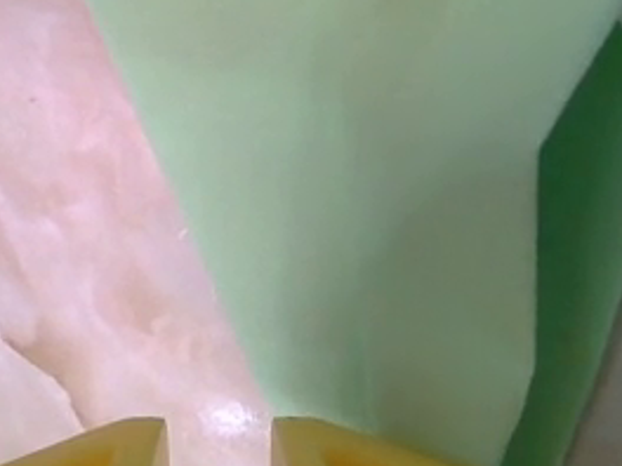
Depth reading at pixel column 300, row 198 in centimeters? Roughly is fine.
10 cm
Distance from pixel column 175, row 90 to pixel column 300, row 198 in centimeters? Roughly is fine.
2 cm
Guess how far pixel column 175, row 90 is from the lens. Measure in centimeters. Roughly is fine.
11 cm
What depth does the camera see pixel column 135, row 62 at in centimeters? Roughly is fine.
11 cm
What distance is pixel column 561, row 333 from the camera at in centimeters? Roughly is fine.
9 cm
